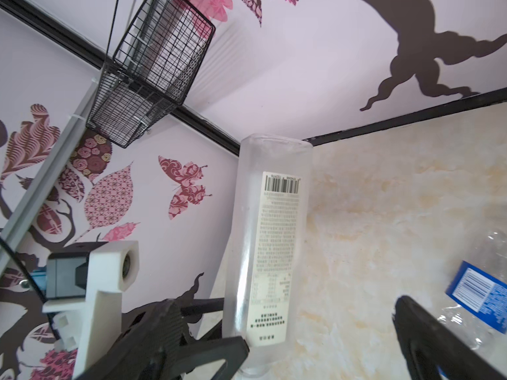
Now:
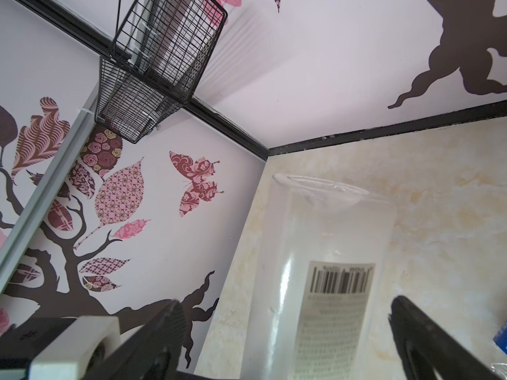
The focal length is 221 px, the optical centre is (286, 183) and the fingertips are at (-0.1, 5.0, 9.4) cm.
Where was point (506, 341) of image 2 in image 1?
[452, 289]
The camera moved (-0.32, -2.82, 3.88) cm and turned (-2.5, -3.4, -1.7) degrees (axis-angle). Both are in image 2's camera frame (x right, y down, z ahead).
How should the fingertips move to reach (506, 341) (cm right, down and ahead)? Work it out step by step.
Match in image 1: (452, 289)
Lens distortion: small
Corrected for the turn = (452, 289) rotated by (2.5, 3.4, 1.7) degrees = (466, 287)
Parallax in y = 287 - 341 = -54 px
Pixels from centre = 287 - 183 = 104 px
Depth = (focal length * move down - pixels from centre * move ahead) / parallax = (221 * (-2.82) - 104 * 3.88) / (-54) = (-623.22 - 403.52) / (-54) = -1026.74 / (-54) = 19.0 cm
Right of the camera ≈ 18.9 cm
Down from the camera ≈ 12.7 cm
From the fingertips = (right, down, depth) - fingertips = (18.9, 12.7, 19.0) - (-0.1, 5.0, 9.4) = (19.0, 7.7, 9.6) cm
Between the fingers? no
